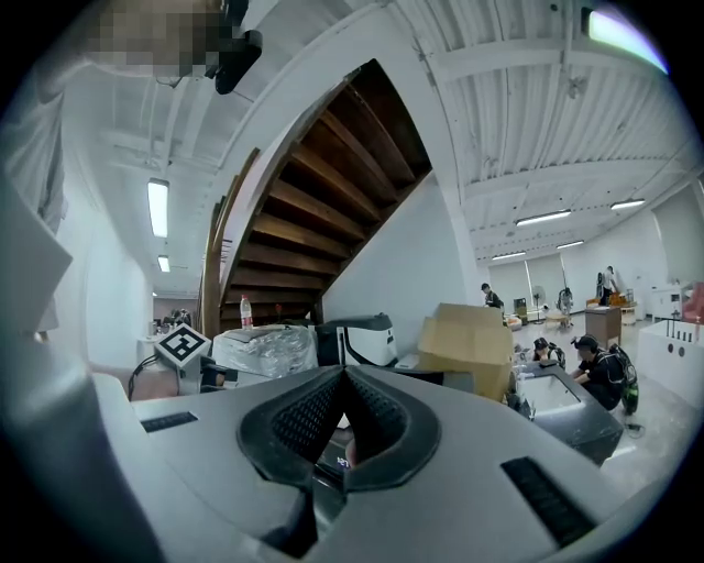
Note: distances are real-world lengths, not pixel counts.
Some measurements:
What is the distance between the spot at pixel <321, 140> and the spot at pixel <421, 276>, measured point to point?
Roughly 1.41 m
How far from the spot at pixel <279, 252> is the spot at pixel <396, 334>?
Roughly 1.41 m
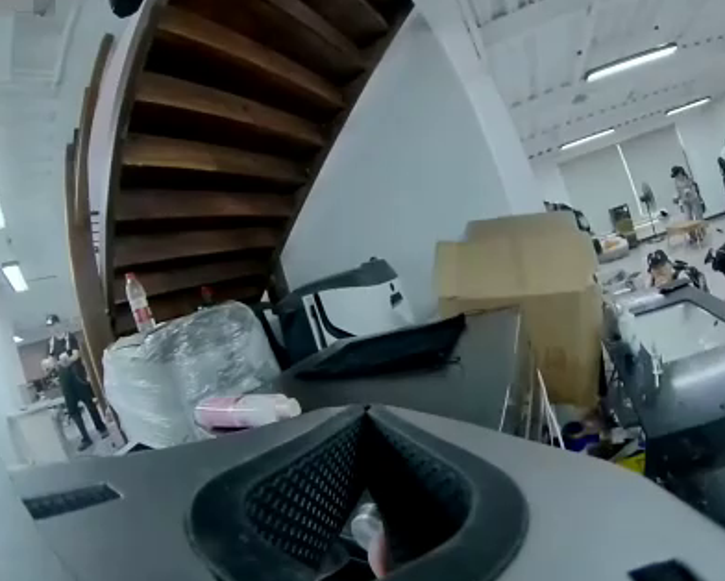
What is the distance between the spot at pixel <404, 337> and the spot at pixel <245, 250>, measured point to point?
Roughly 1.56 m
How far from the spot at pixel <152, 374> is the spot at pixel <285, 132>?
Roughly 1.31 m
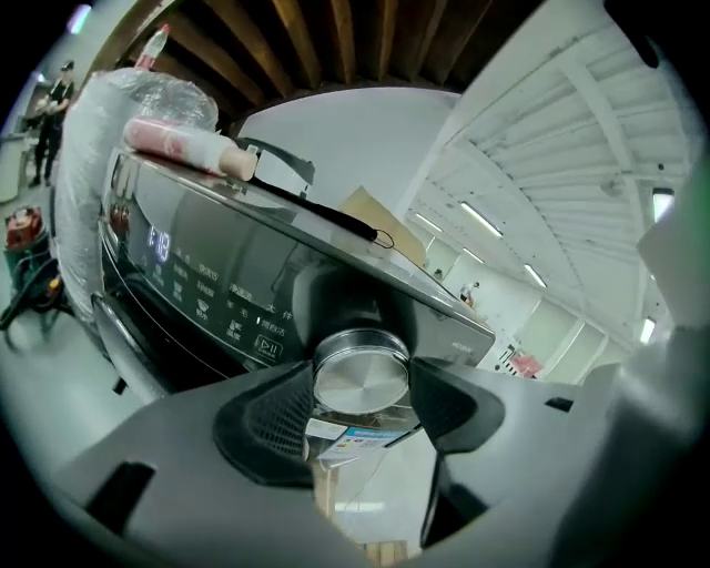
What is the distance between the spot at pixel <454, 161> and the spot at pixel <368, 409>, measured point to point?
Roughly 3.27 m
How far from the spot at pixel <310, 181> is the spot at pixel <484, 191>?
Roughly 3.00 m
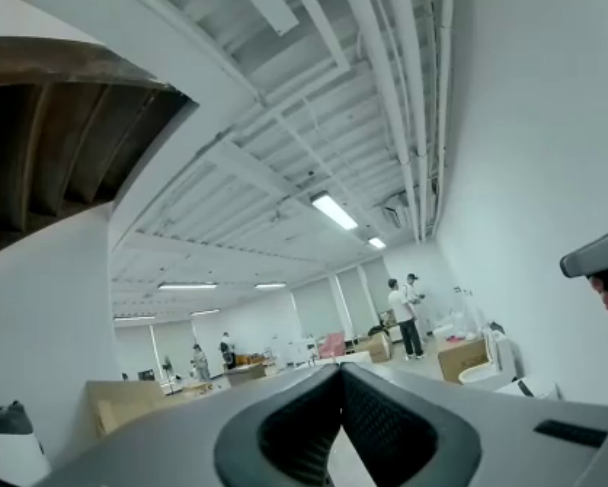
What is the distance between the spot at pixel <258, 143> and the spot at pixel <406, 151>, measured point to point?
Roughly 1.18 m
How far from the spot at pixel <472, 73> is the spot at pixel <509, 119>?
Roughly 0.38 m
